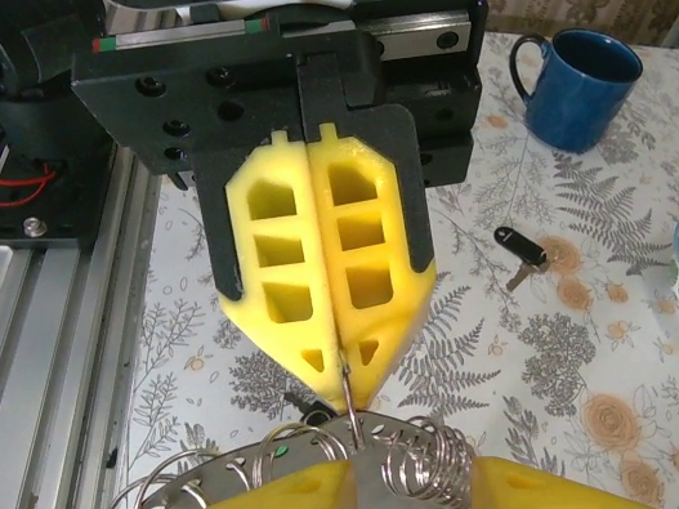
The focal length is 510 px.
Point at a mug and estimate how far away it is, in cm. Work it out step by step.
Pixel: (557, 114)
Edge pixels: (532, 133), (594, 31)
Span in the image = √((594 − 532)² + (133 − 31)²) = 119 px
Real span ≈ 11.2 cm
Depth = focal length × real span / span in the image = 510 × 11.2 / 119 = 48.0 cm
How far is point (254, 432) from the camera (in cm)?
30.1
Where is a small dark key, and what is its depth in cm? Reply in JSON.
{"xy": [509, 239], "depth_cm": 42.4}
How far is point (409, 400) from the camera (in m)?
0.33
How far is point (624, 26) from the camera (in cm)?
74.3
